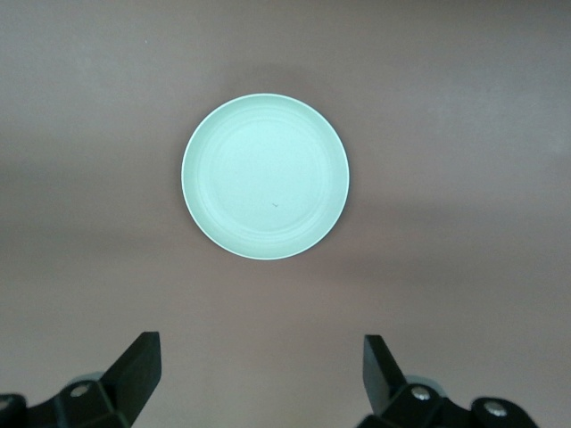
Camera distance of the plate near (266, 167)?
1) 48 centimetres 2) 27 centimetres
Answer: 1) 48 centimetres
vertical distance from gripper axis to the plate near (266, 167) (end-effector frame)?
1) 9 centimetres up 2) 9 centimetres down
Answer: 1) 9 centimetres up
